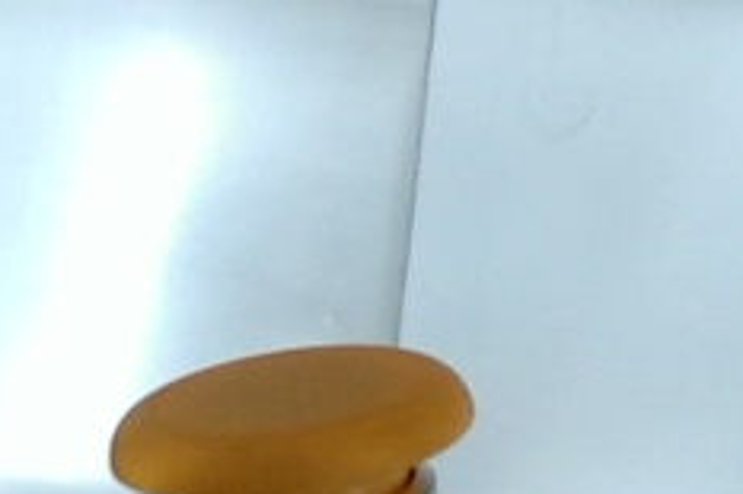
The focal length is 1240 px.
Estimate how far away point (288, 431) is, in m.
0.125
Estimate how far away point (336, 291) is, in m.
0.329
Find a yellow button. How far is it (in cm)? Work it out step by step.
Position in the image: (279, 444)
Edge pixels: (112, 465), (467, 426)
Size in the image = √((467 − 112)² + (465 − 426)²) = 357 px
Actual size ≈ 3.7 cm
Depth = focal length × actual size / size in the image = 1240 × 3.7 / 357 = 12.9 cm
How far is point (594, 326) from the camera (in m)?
0.312
